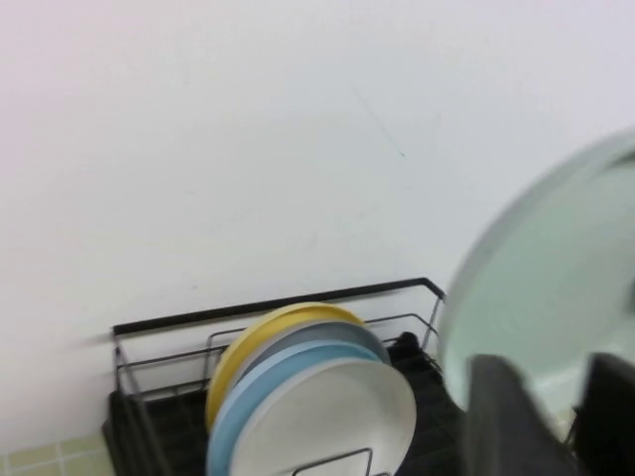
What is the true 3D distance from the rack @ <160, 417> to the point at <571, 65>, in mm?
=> 618
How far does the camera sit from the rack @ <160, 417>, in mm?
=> 636
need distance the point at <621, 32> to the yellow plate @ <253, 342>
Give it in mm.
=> 583
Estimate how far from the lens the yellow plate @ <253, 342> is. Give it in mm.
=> 531
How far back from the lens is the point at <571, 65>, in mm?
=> 718
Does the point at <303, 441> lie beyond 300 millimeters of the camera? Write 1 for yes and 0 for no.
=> 1
